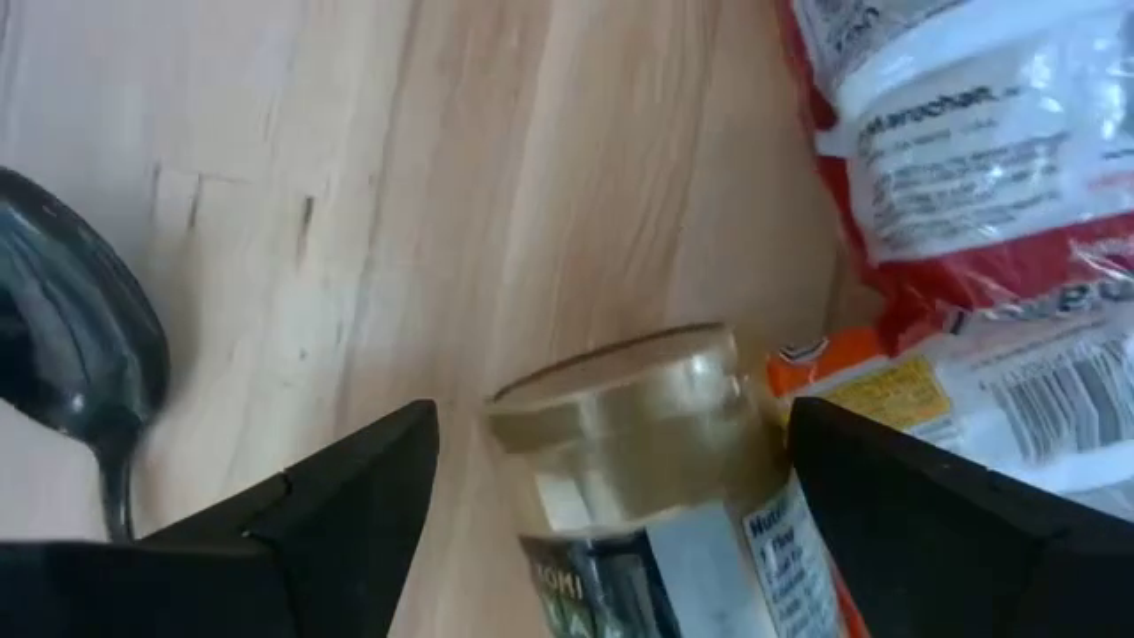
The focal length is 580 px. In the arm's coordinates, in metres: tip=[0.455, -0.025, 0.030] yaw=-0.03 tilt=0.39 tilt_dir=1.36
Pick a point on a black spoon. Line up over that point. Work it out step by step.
Black spoon: pixel (84, 348)
Where the gripper would land: (623, 424)
Error right in the picture ≈ -0.112 m
Error up in the picture ≈ 0.016 m
Picture right, in the arm's axes = (cos(yaw), sin(yaw)) = (cos(-0.03), sin(-0.03)) = (1.000, -0.030)
Picture up, in the arm's axes = (-sin(yaw), cos(yaw)) = (0.030, 1.000)
Move = error right × picture right + error up × picture up = -0.112 × (1.000, -0.030) + 0.016 × (0.030, 1.000) = (-0.112, 0.019) m
Goal = tip + move = (0.455, -0.025) + (-0.112, 0.019) = (0.343, -0.006) m
Length of the move = √((-0.112)² + 0.019²) = 0.114 m
Lined up to begin with (within 0.02 m)? 0.114 ≥ 0.02, so no
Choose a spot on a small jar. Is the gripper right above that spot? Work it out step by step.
Small jar: pixel (670, 541)
Where the gripper would land: (623, 424)
Error right in the picture ≈ 0.004 m
Error up in the picture ≈ -0.016 m
Picture right, in the arm's axes = (cos(yaw), sin(yaw)) = (cos(-0.03), sin(-0.03)) = (1.000, -0.030)
Picture up, in the arm's axes = (-sin(yaw), cos(yaw)) = (0.030, 1.000)
Move = error right × picture right + error up × picture up = 0.004 × (1.000, -0.030) + (-0.016) × (0.030, 1.000) = (0.004, -0.016) m
Goal = tip + move = (0.455, -0.025) + (0.004, -0.016) = (0.459, -0.041) m
Length of the move = √(0.004² + (-0.016)²) = 0.016 m
Lined up (within 0.02 m)? 0.016 < 0.02, so yes
